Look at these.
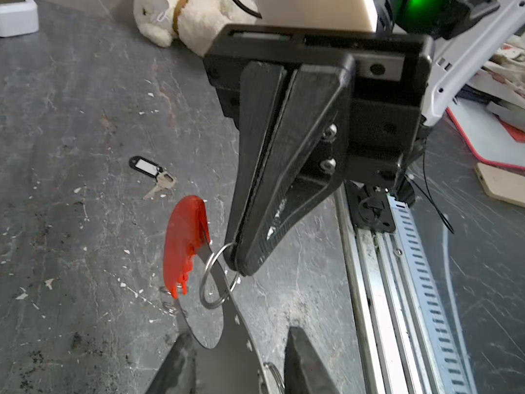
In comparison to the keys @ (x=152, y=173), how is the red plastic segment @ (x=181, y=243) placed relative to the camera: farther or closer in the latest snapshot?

closer

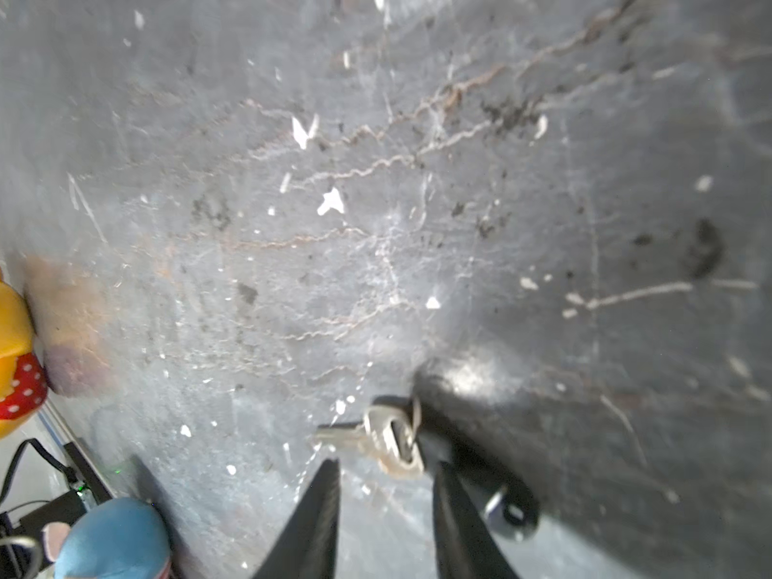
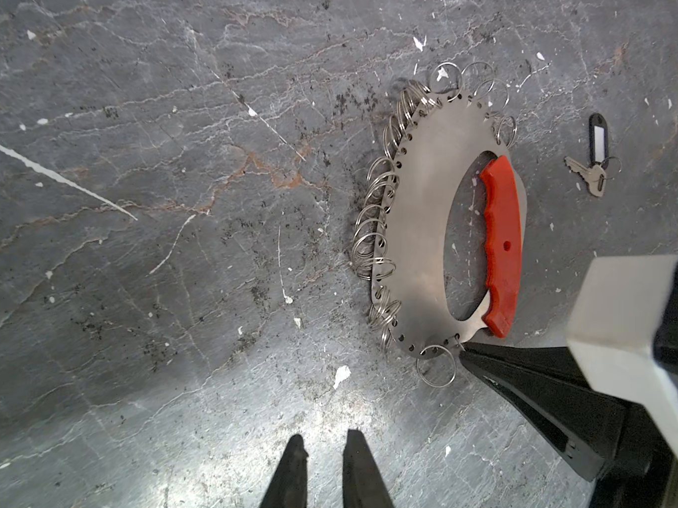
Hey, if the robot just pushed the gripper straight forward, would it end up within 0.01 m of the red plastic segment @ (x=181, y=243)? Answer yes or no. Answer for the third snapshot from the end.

No

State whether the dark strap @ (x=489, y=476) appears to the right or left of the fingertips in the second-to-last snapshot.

right

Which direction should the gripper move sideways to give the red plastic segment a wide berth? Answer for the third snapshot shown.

left

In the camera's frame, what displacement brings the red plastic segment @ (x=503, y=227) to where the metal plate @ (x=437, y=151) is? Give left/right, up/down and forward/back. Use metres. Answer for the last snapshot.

0.049 to the left, 0.047 up, 0.008 back

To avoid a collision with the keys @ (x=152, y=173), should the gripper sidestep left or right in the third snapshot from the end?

right

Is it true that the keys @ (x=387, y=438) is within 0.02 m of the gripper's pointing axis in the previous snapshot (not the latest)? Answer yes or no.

Yes

